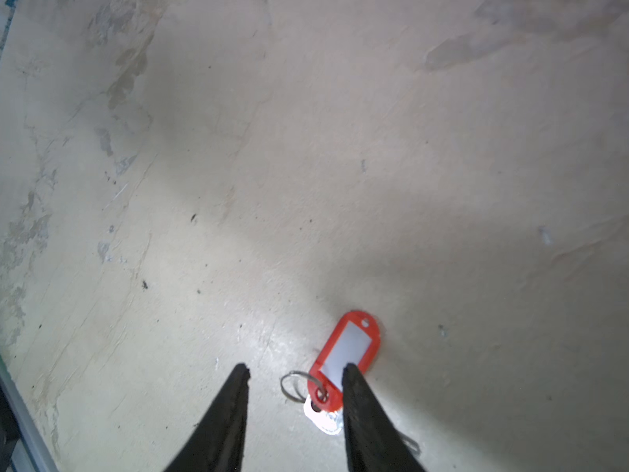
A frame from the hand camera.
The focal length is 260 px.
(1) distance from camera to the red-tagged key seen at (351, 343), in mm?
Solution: ~132 millimeters
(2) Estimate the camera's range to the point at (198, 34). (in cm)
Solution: ~19.4 centimeters
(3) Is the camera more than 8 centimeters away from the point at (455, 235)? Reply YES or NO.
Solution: YES
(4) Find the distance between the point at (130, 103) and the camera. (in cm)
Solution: ~21.9 centimeters
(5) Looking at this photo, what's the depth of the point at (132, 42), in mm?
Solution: ~225 millimeters
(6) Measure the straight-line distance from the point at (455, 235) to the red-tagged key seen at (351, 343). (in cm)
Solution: ~6.7 centimeters
